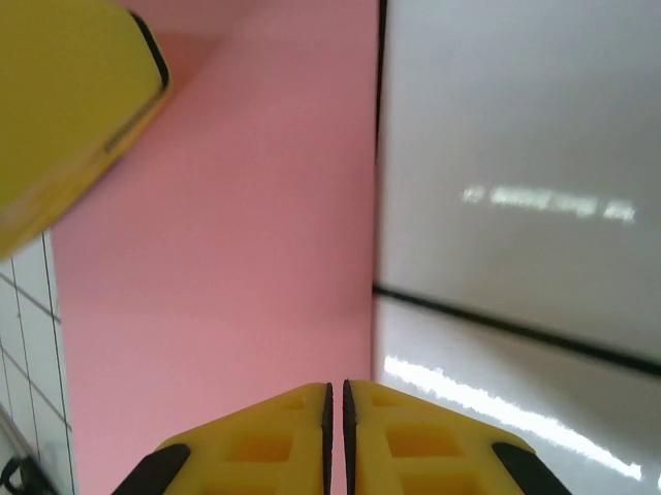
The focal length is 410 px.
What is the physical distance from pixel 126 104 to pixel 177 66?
0.047m

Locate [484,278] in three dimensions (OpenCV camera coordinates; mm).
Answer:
(38, 7, 100)

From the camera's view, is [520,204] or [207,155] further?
[207,155]

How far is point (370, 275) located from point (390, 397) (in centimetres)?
4.5

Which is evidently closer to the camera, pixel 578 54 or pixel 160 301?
pixel 578 54

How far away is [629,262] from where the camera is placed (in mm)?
81

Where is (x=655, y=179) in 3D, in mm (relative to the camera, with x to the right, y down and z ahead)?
(61, -14, 76)

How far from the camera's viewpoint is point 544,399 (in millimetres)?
95

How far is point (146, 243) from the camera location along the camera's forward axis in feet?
0.394

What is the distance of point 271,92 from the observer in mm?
110

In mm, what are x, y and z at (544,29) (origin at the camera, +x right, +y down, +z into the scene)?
(44, -46, 84)

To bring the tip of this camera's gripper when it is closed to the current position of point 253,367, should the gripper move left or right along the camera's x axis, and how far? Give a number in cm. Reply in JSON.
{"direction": "left", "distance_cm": 2.6}

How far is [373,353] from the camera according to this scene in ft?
0.411

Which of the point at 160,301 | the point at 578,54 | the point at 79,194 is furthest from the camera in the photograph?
the point at 160,301

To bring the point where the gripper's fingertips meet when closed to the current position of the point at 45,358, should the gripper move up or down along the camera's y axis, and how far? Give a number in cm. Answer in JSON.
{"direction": "down", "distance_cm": 6.1}

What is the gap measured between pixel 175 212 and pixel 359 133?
5.8cm

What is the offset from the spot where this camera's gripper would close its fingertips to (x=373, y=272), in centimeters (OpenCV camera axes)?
(1.1, -2.8, 2.7)

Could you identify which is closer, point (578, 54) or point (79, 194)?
point (578, 54)

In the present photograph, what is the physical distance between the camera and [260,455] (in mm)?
71

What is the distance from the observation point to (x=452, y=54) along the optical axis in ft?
0.315

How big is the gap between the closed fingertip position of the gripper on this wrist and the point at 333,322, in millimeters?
33

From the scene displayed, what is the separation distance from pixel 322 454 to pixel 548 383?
0.060m

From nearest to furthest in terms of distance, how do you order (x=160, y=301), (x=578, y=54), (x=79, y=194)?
(x=578, y=54)
(x=79, y=194)
(x=160, y=301)

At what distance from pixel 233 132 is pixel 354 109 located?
3.4cm

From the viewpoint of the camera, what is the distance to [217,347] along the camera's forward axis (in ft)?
0.414

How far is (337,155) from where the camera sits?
0.113 metres

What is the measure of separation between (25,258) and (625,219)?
42.7cm
